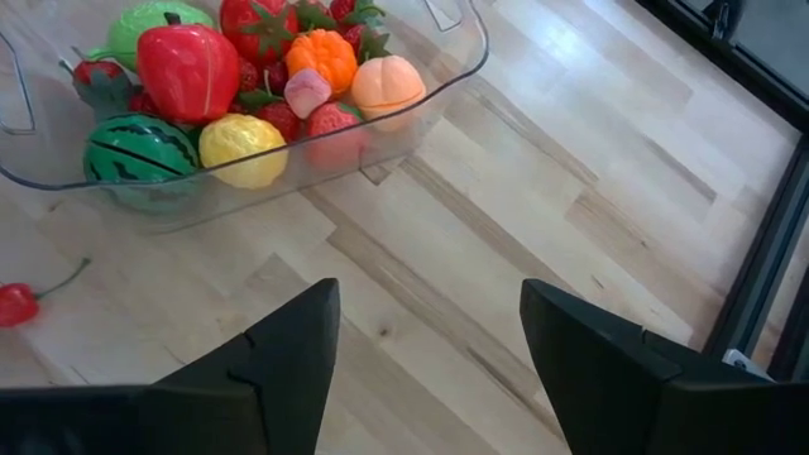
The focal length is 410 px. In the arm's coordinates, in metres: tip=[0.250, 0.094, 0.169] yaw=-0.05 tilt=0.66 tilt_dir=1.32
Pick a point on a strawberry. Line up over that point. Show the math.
Strawberry: at (276, 113)
Going straight down, the gripper lands at: (378, 329)
Offset right in the picture: about -0.077 m
Offset up in the picture: about 0.143 m
Picture right, in the arm's axes = (cos(yaw), sin(yaw)) = (cos(-0.05), sin(-0.05)) = (0.999, -0.050)
Picture up, in the arm's axes = (-sin(yaw), cos(yaw)) = (0.050, 0.999)
Move = offset right * picture right + offset up * picture up = -0.077 * (0.999, -0.050) + 0.143 * (0.050, 0.999) = (-0.070, 0.147) m
New position = tip + move = (0.250, 0.094) + (-0.070, 0.147) = (0.180, 0.241) m
Length of the move = sqrt((-0.070)^2 + 0.147^2) = 0.163 m
Lined up before the move (within 0.02 m)? 0.163 >= 0.02, so no
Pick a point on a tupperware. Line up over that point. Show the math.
Tupperware: at (427, 44)
Going straight down, the gripper lands at: (378, 329)
Offset right in the picture: about 0.040 m
Offset up in the picture: about 0.247 m
Picture right, in the arm's axes = (cos(yaw), sin(yaw)) = (cos(-0.05), sin(-0.05)) = (0.999, -0.050)
Picture up, in the arm's axes = (-sin(yaw), cos(yaw)) = (0.050, 0.999)
Move = offset right * picture right + offset up * picture up = 0.040 * (0.999, -0.050) + 0.247 * (0.050, 0.999) = (0.052, 0.245) m
New position = tip + move = (0.250, 0.094) + (0.052, 0.245) = (0.302, 0.339) m
Length of the move = sqrt(0.052^2 + 0.245^2) = 0.250 m
Lined up before the move (within 0.02 m)? 0.250 >= 0.02, so no
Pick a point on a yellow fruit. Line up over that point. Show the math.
Yellow fruit: at (240, 137)
Going straight down, the gripper lands at: (378, 329)
Offset right in the picture: about -0.093 m
Offset up in the picture: about 0.113 m
Picture right, in the arm's axes = (cos(yaw), sin(yaw)) = (cos(-0.05), sin(-0.05)) = (0.999, -0.050)
Picture up, in the arm's axes = (-sin(yaw), cos(yaw)) = (0.050, 0.999)
Move = offset right * picture right + offset up * picture up = -0.093 * (0.999, -0.050) + 0.113 * (0.050, 0.999) = (-0.087, 0.118) m
New position = tip + move = (0.250, 0.094) + (-0.087, 0.118) = (0.163, 0.212) m
Length of the move = sqrt((-0.087)^2 + 0.118^2) = 0.147 m
Lined up before the move (within 0.02 m)? 0.147 >= 0.02, so no
